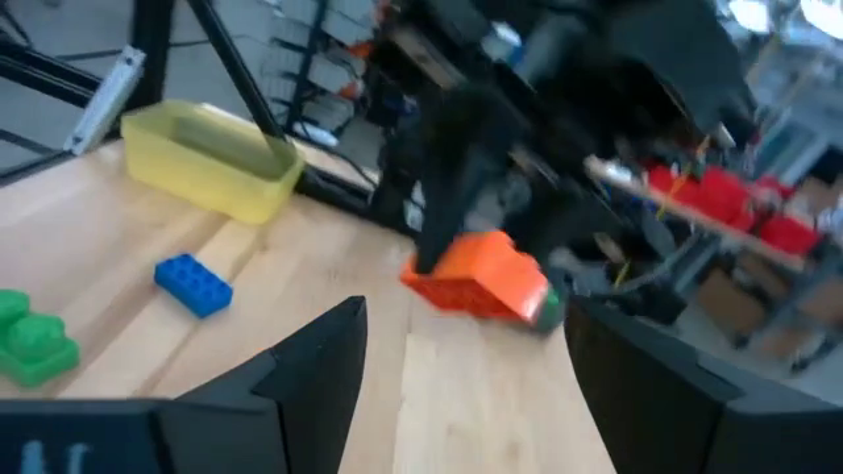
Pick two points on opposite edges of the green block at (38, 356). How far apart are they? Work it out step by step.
Actual size ≈ 4.2 cm
Opposite edges: (20, 319), (49, 378)
Size in the image = √((49 − 20)² + (378 − 319)²) = 66 px
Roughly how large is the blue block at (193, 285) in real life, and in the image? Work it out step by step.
Actual size ≈ 6.8 cm
Opposite edges: (163, 261), (222, 308)
Size in the image = √((222 − 163)² + (308 − 261)²) = 75 px
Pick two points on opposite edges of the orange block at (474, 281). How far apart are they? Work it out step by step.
Actual size ≈ 3.3 cm
Opposite edges: (469, 312), (484, 233)
Size in the image = √((484 − 469)² + (312 − 233)²) = 80 px
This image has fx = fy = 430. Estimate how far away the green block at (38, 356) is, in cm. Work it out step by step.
Distance from the camera = focal length × actual size ÷ size in the image = 430 × 4.2 ÷ 66 = 27.4 cm
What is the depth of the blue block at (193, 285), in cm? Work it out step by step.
Distance from the camera = focal length × actual size ÷ size in the image = 430 × 6.8 ÷ 75 = 39.0 cm
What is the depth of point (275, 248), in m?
0.487
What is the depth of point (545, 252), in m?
0.199
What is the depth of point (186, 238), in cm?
43.9
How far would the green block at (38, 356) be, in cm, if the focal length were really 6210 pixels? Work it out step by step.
Distance from the camera = focal length × actual size ÷ size in the image = 6210 × 4.2 ÷ 66 = 395.2 cm
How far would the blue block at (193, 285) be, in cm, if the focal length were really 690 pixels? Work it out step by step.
Distance from the camera = focal length × actual size ÷ size in the image = 690 × 6.8 ÷ 75 = 62.6 cm
